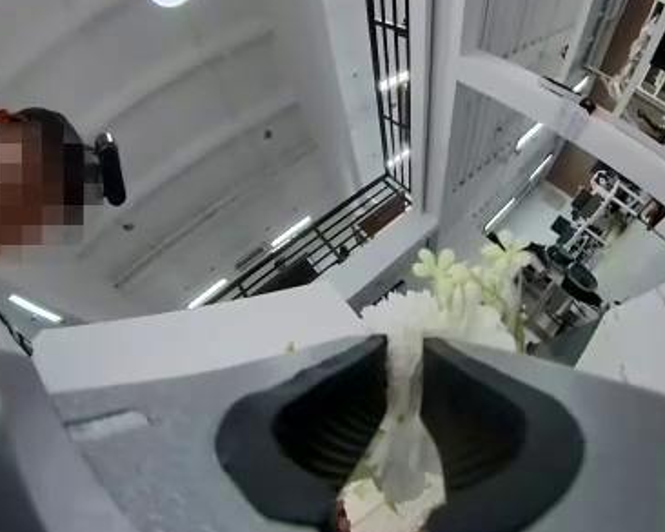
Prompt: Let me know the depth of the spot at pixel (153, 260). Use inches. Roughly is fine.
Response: 252 inches

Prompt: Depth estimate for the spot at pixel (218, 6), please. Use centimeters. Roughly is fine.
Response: 332 centimeters

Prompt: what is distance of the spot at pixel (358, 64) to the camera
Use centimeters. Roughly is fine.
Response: 531 centimeters

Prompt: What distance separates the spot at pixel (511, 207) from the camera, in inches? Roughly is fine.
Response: 234 inches

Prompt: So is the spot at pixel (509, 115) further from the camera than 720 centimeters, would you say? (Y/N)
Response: N

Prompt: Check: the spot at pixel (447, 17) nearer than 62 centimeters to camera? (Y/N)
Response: N

